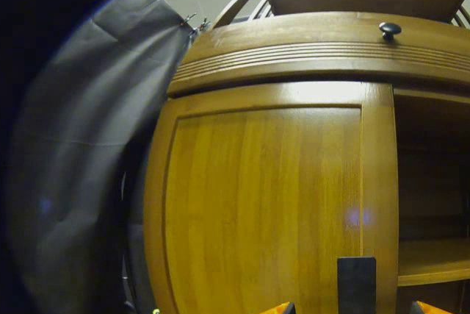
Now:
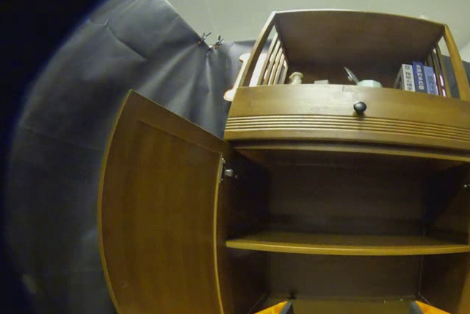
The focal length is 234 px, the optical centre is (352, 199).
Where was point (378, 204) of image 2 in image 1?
[408, 198]
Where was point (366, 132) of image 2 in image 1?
[403, 63]
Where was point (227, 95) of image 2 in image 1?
hidden
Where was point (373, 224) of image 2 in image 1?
[403, 226]
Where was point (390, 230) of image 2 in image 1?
[425, 233]
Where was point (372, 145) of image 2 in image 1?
[415, 84]
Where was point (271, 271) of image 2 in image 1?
hidden
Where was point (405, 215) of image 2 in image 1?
[444, 211]
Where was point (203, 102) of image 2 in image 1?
hidden
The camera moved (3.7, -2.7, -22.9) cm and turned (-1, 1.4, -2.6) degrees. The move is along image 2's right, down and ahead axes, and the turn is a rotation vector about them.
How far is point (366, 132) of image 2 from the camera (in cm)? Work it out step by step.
Same point in image 1: (403, 63)
Lens distortion: too large to triangulate
Depth by eye ≈ 44.9 cm
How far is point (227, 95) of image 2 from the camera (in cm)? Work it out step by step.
Same point in image 1: hidden, so can't triangulate
Depth by eye ≈ 80.9 cm
